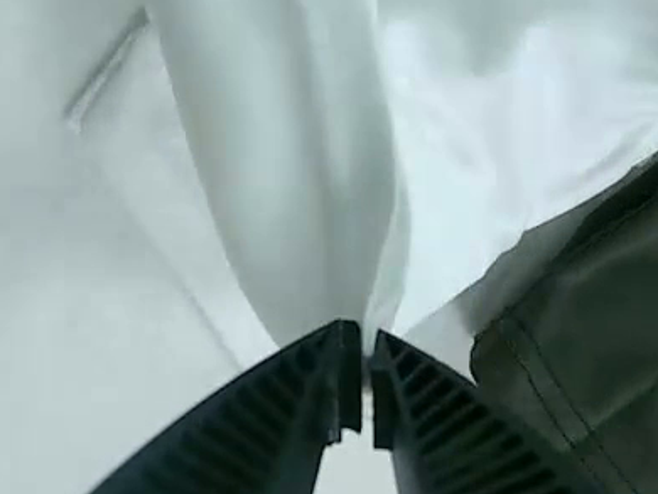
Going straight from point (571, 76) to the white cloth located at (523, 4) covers 0.8 inches.
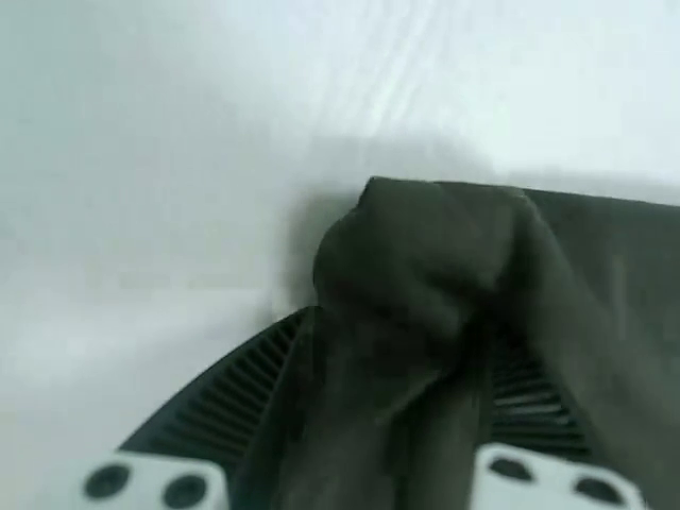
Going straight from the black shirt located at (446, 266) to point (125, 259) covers 3.2 inches.
